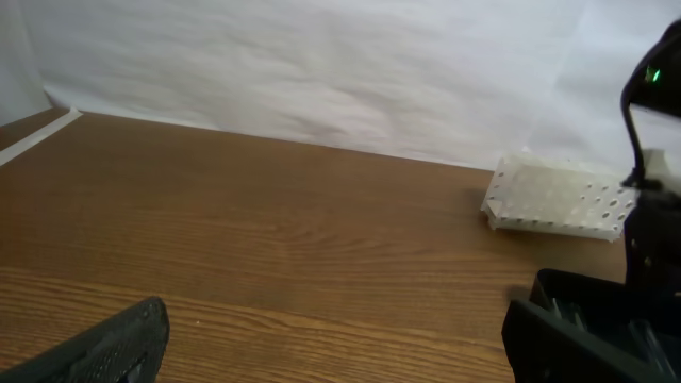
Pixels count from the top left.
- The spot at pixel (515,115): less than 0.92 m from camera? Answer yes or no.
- yes
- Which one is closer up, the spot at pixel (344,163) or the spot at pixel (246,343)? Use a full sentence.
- Checking the spot at pixel (344,163) against the spot at pixel (246,343), the one with less depth is the spot at pixel (246,343).
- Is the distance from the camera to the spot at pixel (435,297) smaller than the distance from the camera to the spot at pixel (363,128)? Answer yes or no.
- yes
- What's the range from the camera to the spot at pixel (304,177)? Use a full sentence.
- The z-distance from the camera to the spot at pixel (304,177) is 0.518 m.
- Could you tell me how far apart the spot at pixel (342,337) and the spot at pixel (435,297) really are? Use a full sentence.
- Taking depth into account, the spot at pixel (342,337) and the spot at pixel (435,297) are 0.109 m apart.
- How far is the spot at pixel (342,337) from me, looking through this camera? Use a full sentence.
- The camera sees the spot at pixel (342,337) at a depth of 0.290 m.
